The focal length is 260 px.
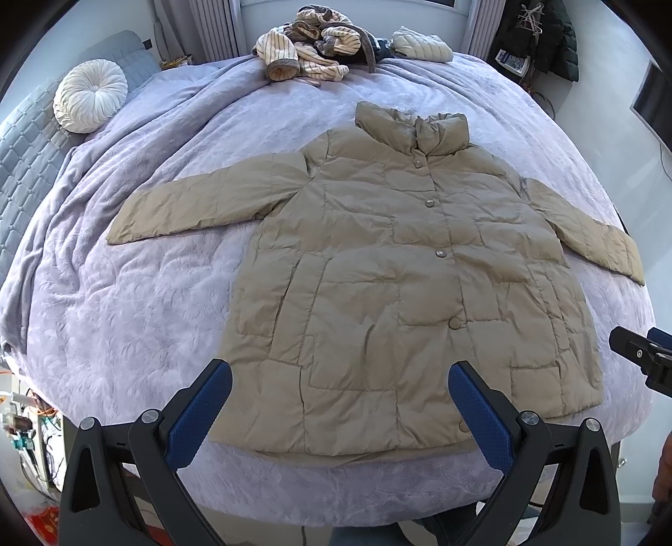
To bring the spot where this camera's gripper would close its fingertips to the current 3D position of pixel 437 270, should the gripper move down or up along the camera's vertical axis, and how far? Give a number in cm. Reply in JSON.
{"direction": "up", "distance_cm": 5.3}

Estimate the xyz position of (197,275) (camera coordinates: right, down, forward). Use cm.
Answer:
(-22.5, -1.5, 37.3)

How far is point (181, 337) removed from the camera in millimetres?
320

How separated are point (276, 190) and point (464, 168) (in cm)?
34.2

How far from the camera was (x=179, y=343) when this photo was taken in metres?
0.32

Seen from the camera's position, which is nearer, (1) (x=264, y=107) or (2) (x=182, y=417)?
(2) (x=182, y=417)

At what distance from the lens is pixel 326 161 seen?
1.339 feet

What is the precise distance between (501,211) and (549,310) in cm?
17.4

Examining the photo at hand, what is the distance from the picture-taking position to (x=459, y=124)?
41.9 cm

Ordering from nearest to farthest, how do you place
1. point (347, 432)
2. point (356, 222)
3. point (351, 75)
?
point (347, 432)
point (356, 222)
point (351, 75)

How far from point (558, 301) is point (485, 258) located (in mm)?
133

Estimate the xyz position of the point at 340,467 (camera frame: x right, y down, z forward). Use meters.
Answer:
(0.003, 0.186, 0.219)

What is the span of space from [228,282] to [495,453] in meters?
0.37

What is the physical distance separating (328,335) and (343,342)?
0.02 metres

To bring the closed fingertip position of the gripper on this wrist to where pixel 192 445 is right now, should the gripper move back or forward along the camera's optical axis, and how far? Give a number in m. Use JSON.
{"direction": "back", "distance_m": 0.061}

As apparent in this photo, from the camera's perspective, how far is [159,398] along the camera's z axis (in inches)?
10.79

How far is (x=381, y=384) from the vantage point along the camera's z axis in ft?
0.80

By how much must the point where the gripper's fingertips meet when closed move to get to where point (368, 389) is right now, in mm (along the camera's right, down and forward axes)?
(31, 70, 113)

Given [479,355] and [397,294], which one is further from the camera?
[397,294]

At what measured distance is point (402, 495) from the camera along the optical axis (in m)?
0.20

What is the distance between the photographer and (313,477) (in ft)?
0.71

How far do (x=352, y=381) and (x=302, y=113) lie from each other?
2.089 feet

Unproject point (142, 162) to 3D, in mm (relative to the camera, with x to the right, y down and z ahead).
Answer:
(-445, -279, 417)

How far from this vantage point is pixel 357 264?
1.061ft

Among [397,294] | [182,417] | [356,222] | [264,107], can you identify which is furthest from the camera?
[264,107]

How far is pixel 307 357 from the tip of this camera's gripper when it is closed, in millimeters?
145

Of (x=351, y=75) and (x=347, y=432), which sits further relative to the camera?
(x=351, y=75)
